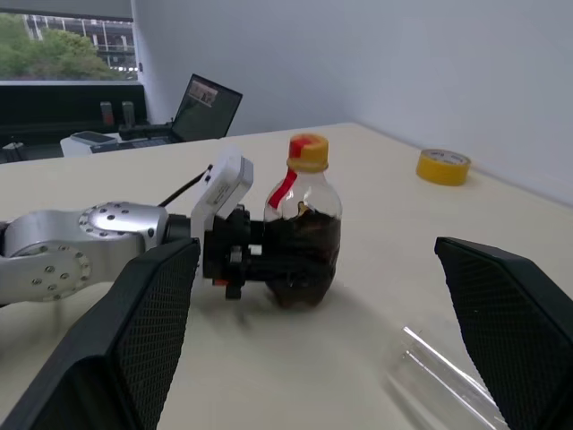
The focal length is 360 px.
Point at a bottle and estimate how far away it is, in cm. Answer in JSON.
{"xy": [303, 208], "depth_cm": 27.1}
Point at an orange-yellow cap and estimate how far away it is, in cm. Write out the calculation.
Position in the image: (309, 148)
Opposite edges: (289, 153), (328, 153)
Apparent span = 328 - 289 = 39 px
Physical span ≈ 2.8 cm
Distance = focal length * physical span / apparent span = 360 * 2.8 / 39 = 25.8 cm
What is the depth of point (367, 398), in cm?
25.4
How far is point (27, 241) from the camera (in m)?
0.231
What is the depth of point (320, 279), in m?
0.297
